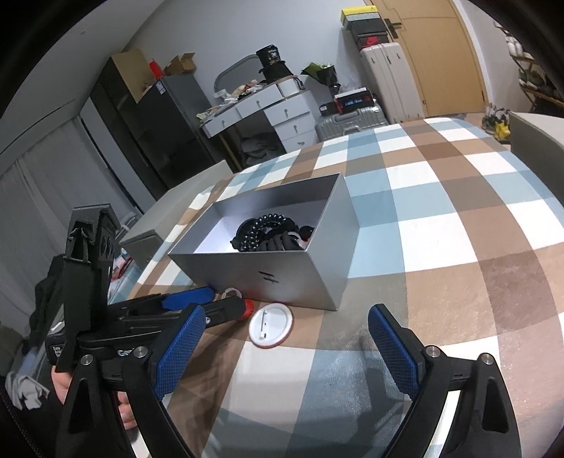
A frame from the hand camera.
What's the distance from my viewpoint to the checked tablecloth located at x=441, y=225 (mm)? Tell me briefly. -> Around 161 millimeters.
Report the depth value at the grey open box located at x=278, y=278. Give it in mm. Tell me briefly. -> It's roughly 153 millimeters from the lens.
How far away from the viewer does the white drawer desk located at x=275, y=109 sit (mm)? Tell me briefly. -> Around 1522 millimeters.
Which is the more distant of the surface at x=248, y=147 and the surface at x=122, y=206? Tell me briefly. -> The surface at x=122, y=206 is farther.
What depth would a depth sensor at the camera report for the surface at x=321, y=183 (mm)? Tell me briefly. -> 201 millimeters.
